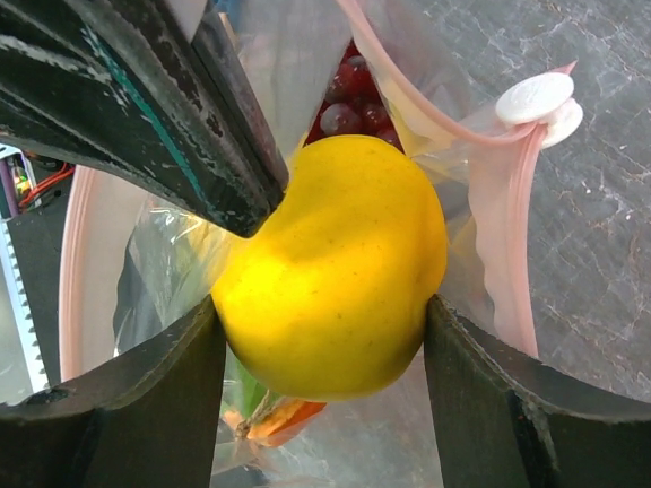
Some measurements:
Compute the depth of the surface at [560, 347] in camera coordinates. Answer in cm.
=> 31.5 centimeters
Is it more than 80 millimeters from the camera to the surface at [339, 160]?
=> Yep
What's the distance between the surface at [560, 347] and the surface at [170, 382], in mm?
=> 292 millimeters
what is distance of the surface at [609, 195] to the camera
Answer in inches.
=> 13.3 inches
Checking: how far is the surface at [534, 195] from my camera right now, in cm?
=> 34.6 centimeters
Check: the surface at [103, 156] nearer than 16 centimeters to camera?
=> Yep
